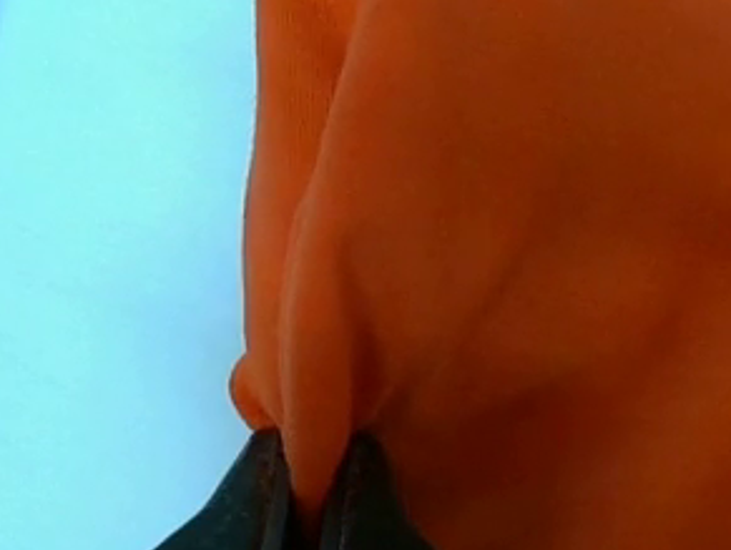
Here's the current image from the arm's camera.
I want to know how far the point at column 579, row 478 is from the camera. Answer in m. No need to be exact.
~0.15 metres
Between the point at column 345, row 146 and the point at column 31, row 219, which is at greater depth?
the point at column 31, row 219
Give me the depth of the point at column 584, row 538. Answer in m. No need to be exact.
~0.15 metres
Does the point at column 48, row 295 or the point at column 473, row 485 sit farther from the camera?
the point at column 48, row 295
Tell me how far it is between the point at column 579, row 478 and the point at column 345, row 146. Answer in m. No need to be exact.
~0.06 metres
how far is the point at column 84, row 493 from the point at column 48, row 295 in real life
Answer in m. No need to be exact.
~0.05 metres
